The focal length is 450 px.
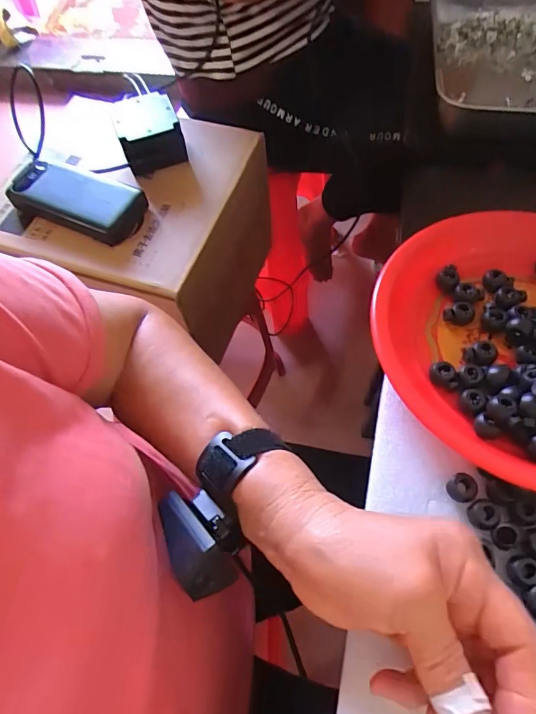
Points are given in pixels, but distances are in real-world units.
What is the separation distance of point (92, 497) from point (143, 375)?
0.326ft

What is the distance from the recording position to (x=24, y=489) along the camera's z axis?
8.25 inches

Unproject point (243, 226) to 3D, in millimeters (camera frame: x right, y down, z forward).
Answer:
(-36, -197, 671)

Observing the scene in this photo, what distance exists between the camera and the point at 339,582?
0.687 ft

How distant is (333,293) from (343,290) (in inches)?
1.32

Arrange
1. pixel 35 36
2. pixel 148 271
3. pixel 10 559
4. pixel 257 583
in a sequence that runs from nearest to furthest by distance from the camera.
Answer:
pixel 10 559 → pixel 257 583 → pixel 148 271 → pixel 35 36

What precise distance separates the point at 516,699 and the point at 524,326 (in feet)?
0.73

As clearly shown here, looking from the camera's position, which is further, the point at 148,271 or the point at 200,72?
the point at 200,72

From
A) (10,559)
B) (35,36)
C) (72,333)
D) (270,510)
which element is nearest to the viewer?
(10,559)

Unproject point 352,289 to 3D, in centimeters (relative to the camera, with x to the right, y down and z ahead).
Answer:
(21.8, -17.3, 113.7)

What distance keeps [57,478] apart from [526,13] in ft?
2.29

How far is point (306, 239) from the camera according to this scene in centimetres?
103.4

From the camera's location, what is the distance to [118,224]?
1.646 feet

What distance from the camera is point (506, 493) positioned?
27.2 cm

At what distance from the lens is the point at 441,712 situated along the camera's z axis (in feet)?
0.62

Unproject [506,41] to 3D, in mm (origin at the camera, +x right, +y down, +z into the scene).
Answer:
(276, -365, 513)

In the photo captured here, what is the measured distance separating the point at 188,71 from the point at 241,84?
0.09 meters

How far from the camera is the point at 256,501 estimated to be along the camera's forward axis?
0.813ft

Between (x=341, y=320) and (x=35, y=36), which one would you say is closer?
(x=341, y=320)

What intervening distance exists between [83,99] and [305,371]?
74.4cm

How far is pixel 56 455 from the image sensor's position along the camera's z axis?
23.4cm

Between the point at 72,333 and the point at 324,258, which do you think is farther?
the point at 324,258

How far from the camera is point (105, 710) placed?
215 millimetres
